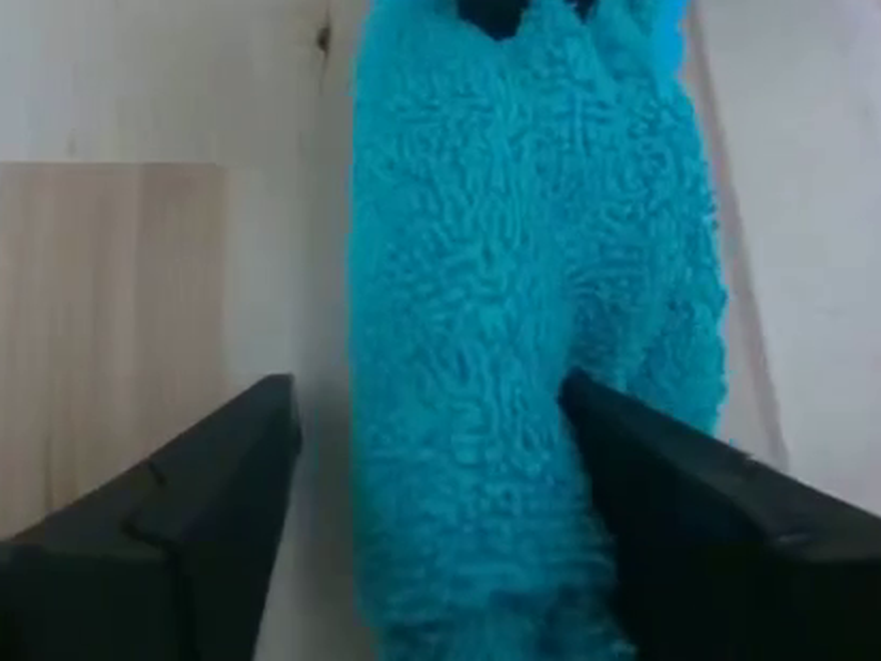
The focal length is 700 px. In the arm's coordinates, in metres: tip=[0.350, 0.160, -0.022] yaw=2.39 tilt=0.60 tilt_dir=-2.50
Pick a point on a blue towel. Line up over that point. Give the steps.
Blue towel: pixel (535, 262)
Going straight down, the gripper lands at: (421, 398)
Gap right in the image ≈ 0.013 m
Gap up in the image ≈ 0.018 m
Image right, in the arm's axes = (cos(yaw), sin(yaw)) = (cos(2.39), sin(2.39)) = (-0.731, 0.683)
Image up, in the arm's axes = (-sin(yaw), cos(yaw)) = (-0.683, -0.731)
Move = gap right × image right + gap up × image up = 0.013 × (-0.731, 0.683) + 0.018 × (-0.683, -0.731) = (-0.022, -0.004) m
Goal = tip + move = (0.350, 0.160) + (-0.022, -0.004) = (0.328, 0.156) m
Distance to move = √((-0.022)² + (-0.004)²) = 0.022 m
Lined up to begin with (within 0.02 m)? 0.022 ≥ 0.02, so no
